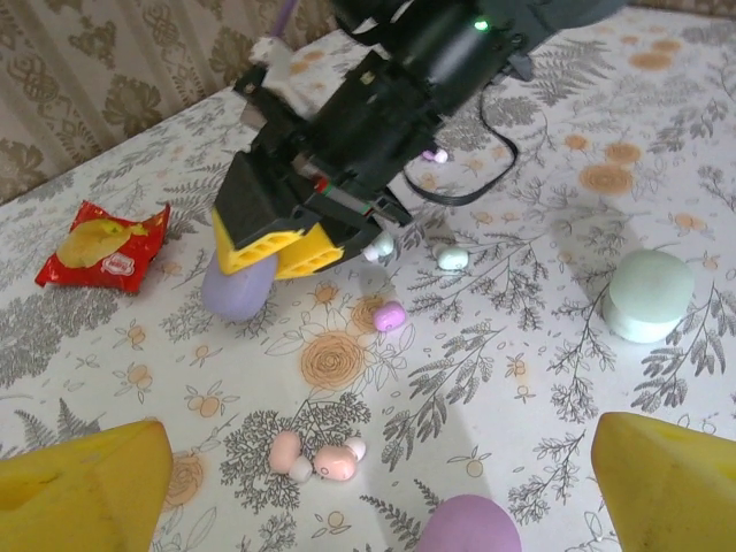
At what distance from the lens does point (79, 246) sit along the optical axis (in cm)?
34.1

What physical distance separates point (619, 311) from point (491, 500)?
129mm

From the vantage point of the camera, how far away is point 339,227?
0.28m

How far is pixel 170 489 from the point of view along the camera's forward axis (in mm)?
238

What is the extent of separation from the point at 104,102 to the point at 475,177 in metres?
0.41

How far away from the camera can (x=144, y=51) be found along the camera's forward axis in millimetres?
491

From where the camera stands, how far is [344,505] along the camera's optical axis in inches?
8.74

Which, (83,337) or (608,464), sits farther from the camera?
(83,337)

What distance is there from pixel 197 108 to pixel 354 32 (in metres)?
0.37

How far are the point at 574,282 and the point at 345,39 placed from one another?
490mm

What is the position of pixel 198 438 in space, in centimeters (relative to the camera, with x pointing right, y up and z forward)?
(-10.0, -9.3, 25.5)

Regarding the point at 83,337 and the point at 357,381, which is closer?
the point at 357,381

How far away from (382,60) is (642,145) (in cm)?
27.4

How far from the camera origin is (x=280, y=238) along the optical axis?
24.8 cm

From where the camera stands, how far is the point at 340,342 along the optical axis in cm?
28.7

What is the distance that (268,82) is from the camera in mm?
269

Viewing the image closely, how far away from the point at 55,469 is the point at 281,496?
0.599ft

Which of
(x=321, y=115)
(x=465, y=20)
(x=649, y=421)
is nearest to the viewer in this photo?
(x=649, y=421)

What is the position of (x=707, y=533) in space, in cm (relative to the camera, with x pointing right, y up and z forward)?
(4.7, -3.6, 6.2)

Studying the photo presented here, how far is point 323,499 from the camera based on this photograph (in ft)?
0.74

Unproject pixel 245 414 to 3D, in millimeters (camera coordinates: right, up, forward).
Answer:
(-74, -81, 261)

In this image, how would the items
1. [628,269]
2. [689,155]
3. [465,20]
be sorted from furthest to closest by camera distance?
[689,155], [628,269], [465,20]

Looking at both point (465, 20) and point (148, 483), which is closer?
point (148, 483)
